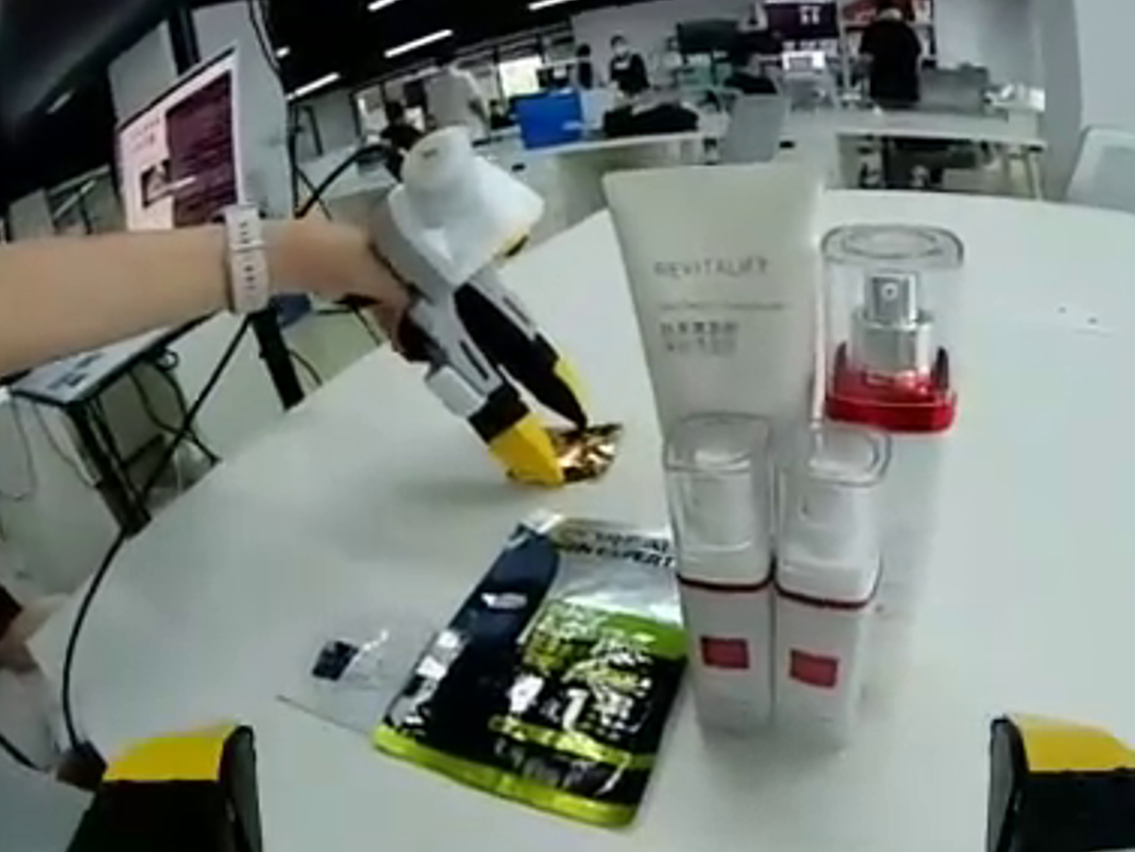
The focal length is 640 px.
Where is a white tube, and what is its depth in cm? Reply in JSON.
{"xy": [715, 239], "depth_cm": 16.1}
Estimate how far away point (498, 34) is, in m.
4.592
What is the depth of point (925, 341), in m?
0.155
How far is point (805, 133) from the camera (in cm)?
208.9
